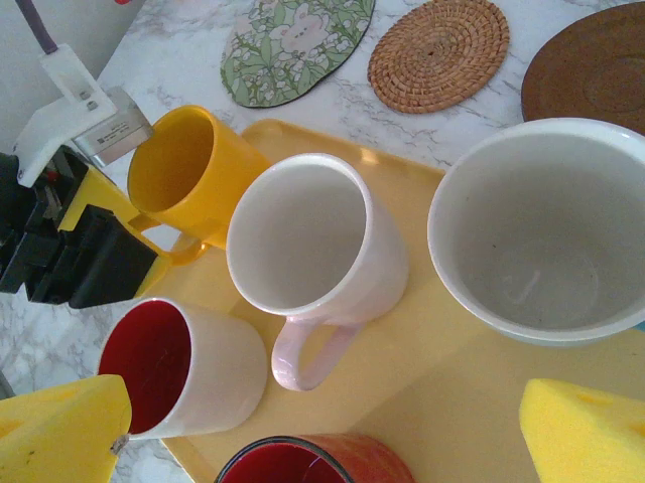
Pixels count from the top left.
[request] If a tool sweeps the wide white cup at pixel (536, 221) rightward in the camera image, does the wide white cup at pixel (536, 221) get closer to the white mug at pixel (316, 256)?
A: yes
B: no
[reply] B
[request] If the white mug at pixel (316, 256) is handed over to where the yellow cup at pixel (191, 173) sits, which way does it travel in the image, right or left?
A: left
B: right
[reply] A
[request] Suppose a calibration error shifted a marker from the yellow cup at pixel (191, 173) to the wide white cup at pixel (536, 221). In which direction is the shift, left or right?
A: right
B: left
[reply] A
